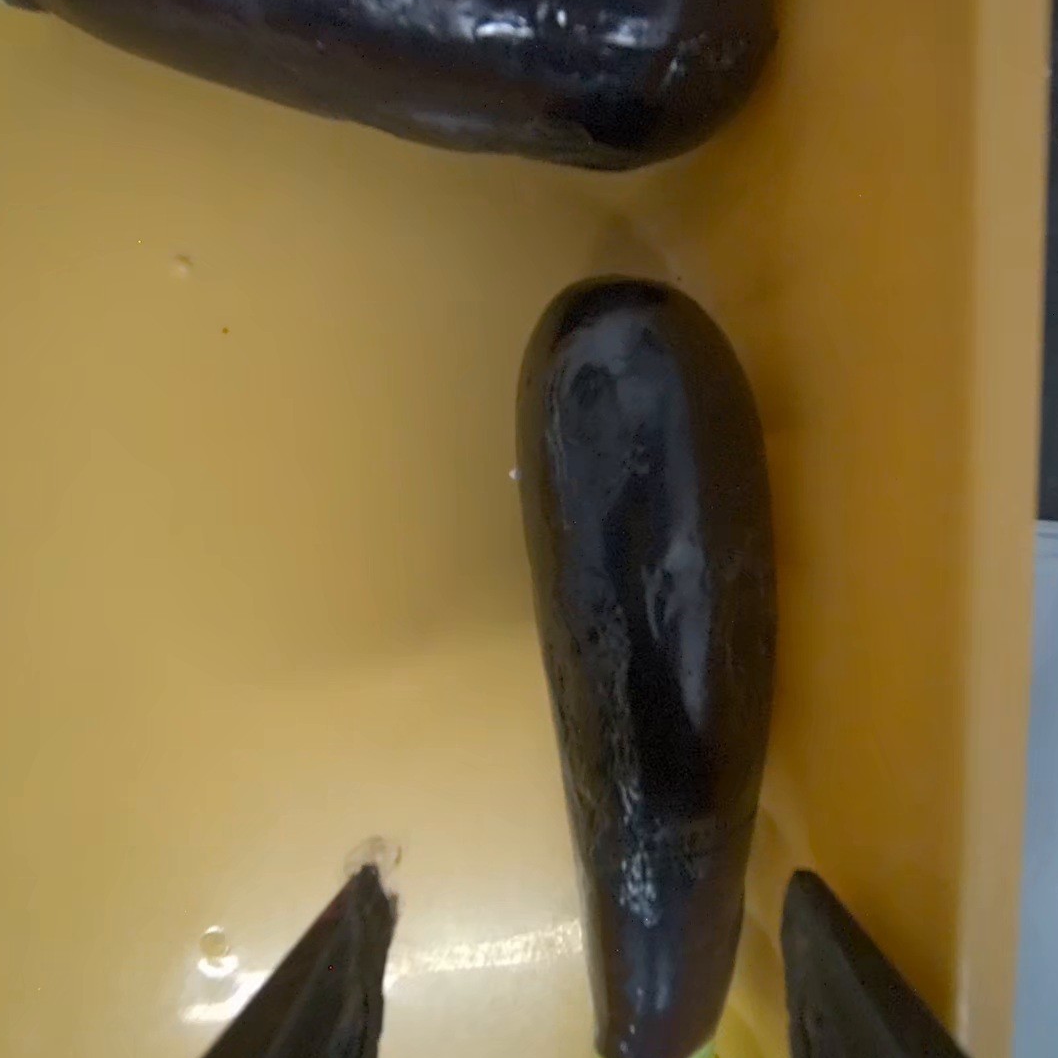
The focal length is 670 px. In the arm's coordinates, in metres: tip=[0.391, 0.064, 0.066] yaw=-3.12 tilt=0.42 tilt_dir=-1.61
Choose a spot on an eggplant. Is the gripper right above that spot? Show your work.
Eggplant: pixel (642, 592)
Where the gripper would land: (591, 880)
Gap right in the picture ≈ 0.006 m
Gap up in the picture ≈ 0.042 m
Picture right, in the arm's axes = (cos(yaw), sin(yaw)) = (cos(-3.12), sin(-3.12)) = (-1.000, -0.022)
Picture up, in the arm's axes = (-sin(yaw), cos(yaw)) = (0.022, -1.000)
Move = gap right × picture right + gap up × picture up = 0.006 × (-1.000, -0.022) + 0.042 × (0.022, -1.000) = (-0.005, -0.042) m
Target = tip + move = (0.391, 0.064) + (-0.005, -0.042) = (0.386, 0.022) m
Distance to move = √((-0.005)² + (-0.042)²) = 0.042 m
Lined up (within 0.02 m)? 0.042 ≥ 0.02, so no
